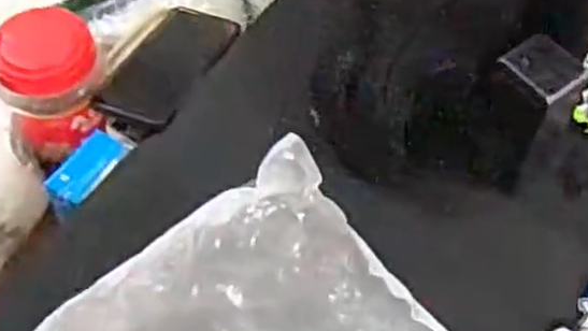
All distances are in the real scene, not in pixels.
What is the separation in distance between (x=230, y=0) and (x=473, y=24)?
30.6cm

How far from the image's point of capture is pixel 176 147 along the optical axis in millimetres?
676

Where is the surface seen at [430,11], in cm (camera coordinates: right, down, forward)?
(11.9, -13.5, 67.2)

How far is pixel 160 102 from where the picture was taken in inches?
28.24

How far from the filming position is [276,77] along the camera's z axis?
2.268 ft

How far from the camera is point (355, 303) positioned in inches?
20.93

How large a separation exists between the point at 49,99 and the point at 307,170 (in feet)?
0.927

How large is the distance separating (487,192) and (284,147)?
18.6 cm

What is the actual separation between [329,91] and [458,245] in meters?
0.166

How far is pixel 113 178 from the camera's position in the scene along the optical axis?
2.193 ft

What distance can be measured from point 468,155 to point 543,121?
0.268ft

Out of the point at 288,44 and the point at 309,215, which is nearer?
the point at 309,215

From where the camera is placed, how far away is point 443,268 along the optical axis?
0.595m

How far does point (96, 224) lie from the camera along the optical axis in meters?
0.666

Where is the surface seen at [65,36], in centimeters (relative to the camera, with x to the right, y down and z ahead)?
(-20.0, -11.4, 69.5)

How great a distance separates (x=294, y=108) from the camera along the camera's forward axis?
2.179 feet

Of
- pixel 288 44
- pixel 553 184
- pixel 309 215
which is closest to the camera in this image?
pixel 309 215

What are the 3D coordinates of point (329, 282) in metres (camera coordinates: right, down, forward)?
(0.024, 0.077, 0.529)

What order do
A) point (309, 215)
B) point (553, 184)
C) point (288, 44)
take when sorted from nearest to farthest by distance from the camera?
point (309, 215)
point (553, 184)
point (288, 44)

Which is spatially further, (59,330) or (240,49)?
(240,49)

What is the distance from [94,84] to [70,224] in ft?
0.437

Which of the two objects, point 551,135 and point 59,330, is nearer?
point 59,330

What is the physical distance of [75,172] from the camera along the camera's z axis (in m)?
0.660
